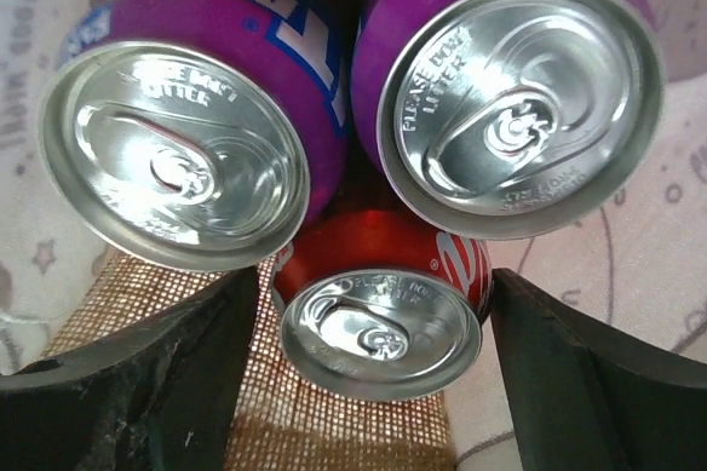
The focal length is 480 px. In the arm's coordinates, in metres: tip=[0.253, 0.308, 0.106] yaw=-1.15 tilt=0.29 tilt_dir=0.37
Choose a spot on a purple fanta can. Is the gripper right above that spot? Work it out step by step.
Purple fanta can: pixel (506, 88)
Spot straight below the gripper: (375, 269)
Gap right in the picture ≈ 0.023 m
Gap up in the picture ≈ 0.069 m
Picture right, in the arm's axes = (cos(yaw), sin(yaw)) = (cos(-1.15), sin(-1.15)) = (0.408, -0.913)
Picture up, in the arm's axes = (-sin(yaw), cos(yaw)) = (0.913, 0.408)
Move = gap right * picture right + gap up * picture up = 0.023 * (0.408, -0.913) + 0.069 * (0.913, 0.408) = (0.072, 0.007) m
New position = tip + move = (0.253, 0.308) + (0.072, 0.007) = (0.325, 0.315) m
Length of the move = sqrt(0.072^2 + 0.007^2) = 0.072 m
Lined up (within 0.02 m)? 0.072 >= 0.02, so no
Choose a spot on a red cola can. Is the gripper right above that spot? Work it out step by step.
Red cola can: pixel (380, 292)
Spot straight below the gripper: (375, 269)
Gap right in the picture ≈ 0.001 m
Gap up in the picture ≈ 0.017 m (measured in the arm's xy plane; from this camera angle, the point appears below the landing spot)
Picture right, in the arm's axes = (cos(yaw), sin(yaw)) = (cos(-1.15), sin(-1.15)) = (0.408, -0.913)
Picture up, in the arm's axes = (-sin(yaw), cos(yaw)) = (0.913, 0.408)
Move = gap right * picture right + gap up * picture up = 0.001 * (0.408, -0.913) + 0.017 * (0.913, 0.408) = (0.016, 0.006) m
New position = tip + move = (0.253, 0.308) + (0.016, 0.006) = (0.269, 0.314) m
Length of the move = sqrt(0.016^2 + 0.006^2) = 0.017 m
Lined up (within 0.02 m)? 0.017 < 0.02, so yes
